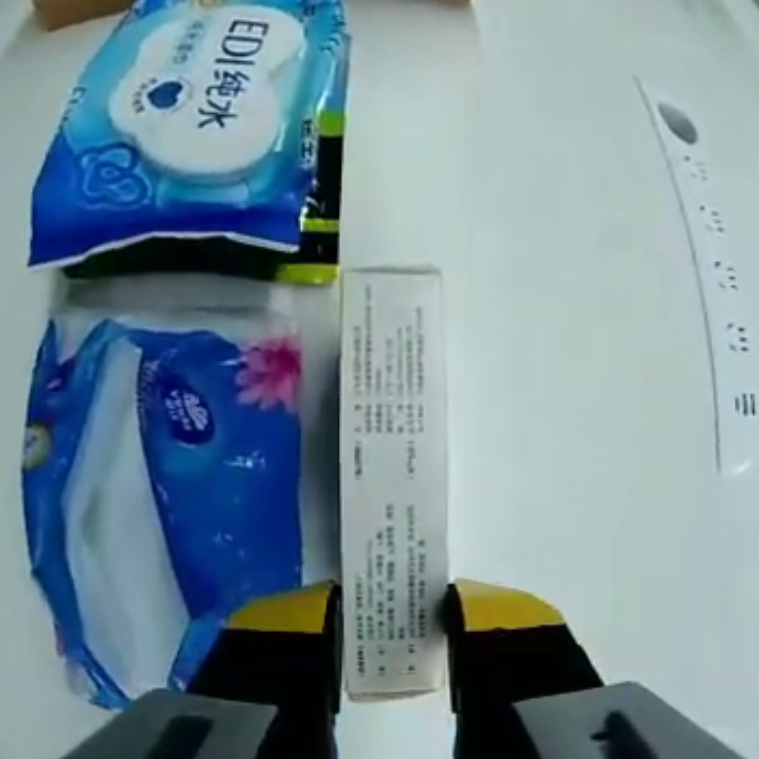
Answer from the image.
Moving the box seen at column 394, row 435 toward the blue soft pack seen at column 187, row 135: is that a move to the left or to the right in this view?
left
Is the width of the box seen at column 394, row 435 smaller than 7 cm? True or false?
true
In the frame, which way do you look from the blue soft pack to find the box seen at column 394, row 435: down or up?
down
